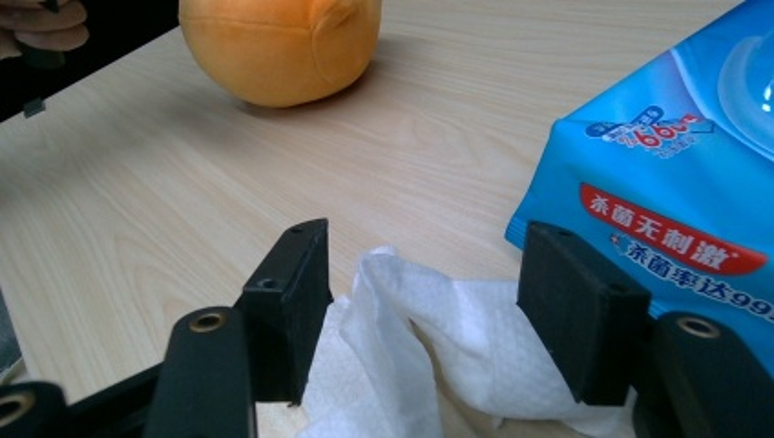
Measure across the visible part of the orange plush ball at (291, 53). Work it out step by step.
Real size ≈ 12.4 cm
Edges: (192, 53), (371, 53)
Size in pixels = 371 - 192 = 179 px
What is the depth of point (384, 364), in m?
0.12
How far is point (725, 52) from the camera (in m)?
0.14
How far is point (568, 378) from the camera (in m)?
0.08
